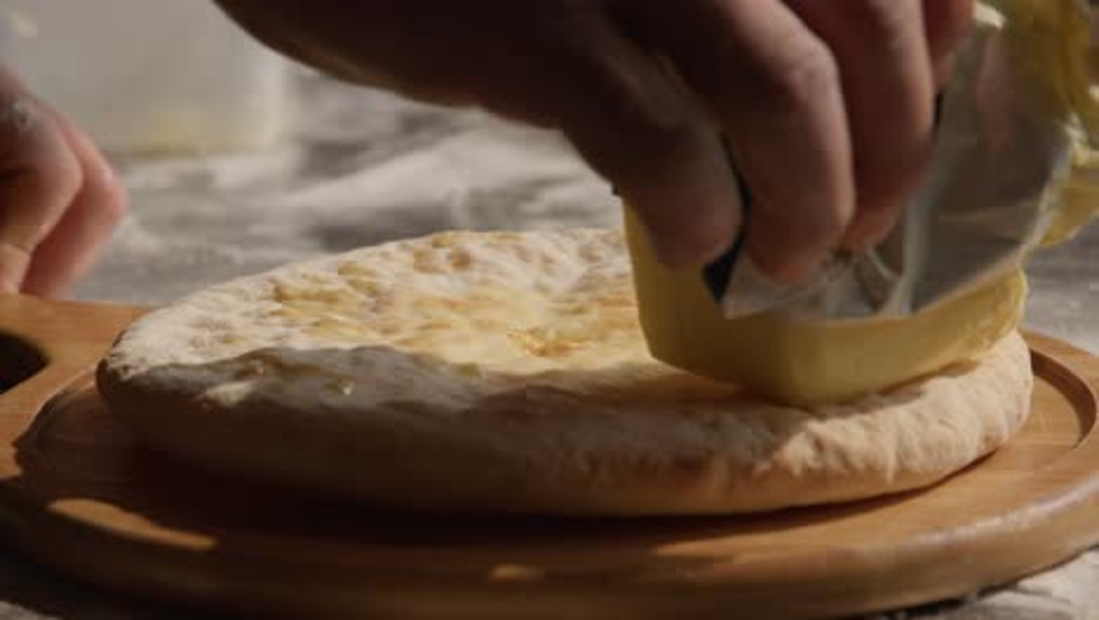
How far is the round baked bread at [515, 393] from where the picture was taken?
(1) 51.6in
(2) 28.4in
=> 2
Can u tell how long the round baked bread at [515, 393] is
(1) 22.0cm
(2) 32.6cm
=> 1
